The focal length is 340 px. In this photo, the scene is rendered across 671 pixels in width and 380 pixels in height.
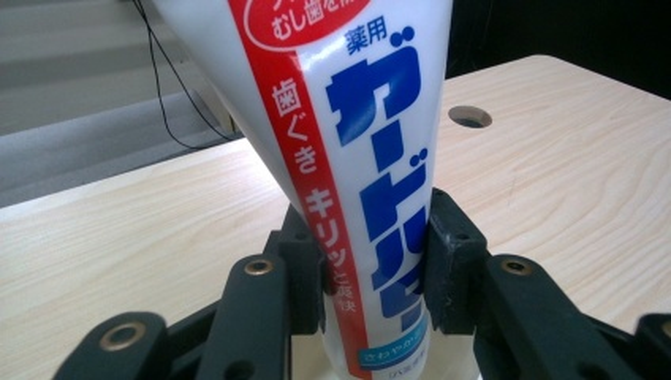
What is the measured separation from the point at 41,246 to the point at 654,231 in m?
0.476

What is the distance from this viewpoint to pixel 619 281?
240mm

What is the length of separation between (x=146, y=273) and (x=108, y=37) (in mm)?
1073

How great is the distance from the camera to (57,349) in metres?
0.201

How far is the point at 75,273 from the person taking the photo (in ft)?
0.779

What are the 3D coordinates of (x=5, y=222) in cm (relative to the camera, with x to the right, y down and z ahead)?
(-26.1, 2.5, 27.0)

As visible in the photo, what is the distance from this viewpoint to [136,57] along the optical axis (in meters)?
1.083

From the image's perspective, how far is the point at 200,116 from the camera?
1.344 m

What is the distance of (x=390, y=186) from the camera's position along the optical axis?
0.071 meters

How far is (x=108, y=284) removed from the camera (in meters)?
0.232

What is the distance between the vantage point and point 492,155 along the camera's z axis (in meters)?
0.344

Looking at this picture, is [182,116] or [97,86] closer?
[97,86]

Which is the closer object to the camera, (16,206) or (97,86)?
(16,206)

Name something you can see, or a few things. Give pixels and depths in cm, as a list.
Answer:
- white toothpaste tube (356, 159): 6.5 cm

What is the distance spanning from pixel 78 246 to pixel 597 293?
372 millimetres

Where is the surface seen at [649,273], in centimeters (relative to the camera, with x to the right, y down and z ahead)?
(22.6, 6.0, 24.5)

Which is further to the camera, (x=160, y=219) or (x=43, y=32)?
(x=43, y=32)

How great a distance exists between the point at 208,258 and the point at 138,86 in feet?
3.681
